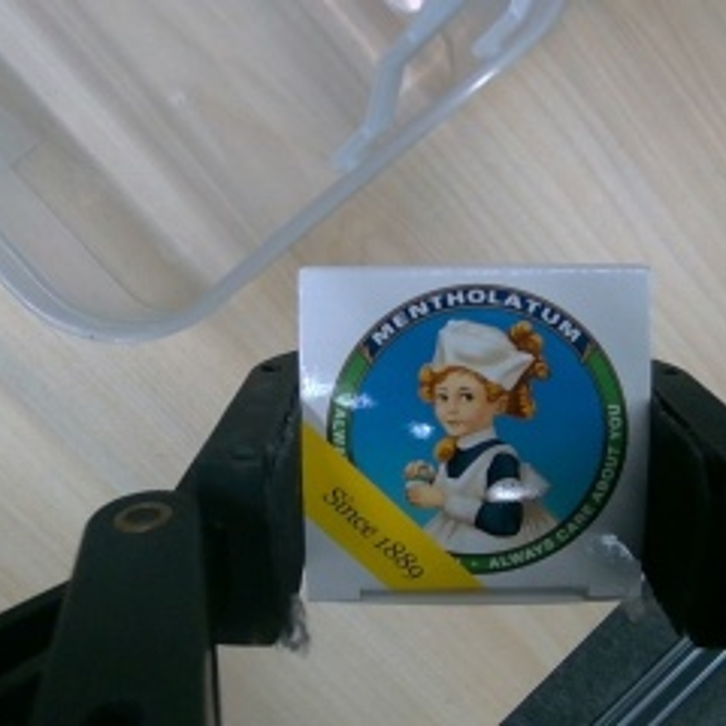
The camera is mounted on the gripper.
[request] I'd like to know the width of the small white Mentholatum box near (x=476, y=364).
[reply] I'd estimate 4.5 centimeters.
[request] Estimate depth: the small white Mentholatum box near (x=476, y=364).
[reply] Close to 8.4 centimeters.
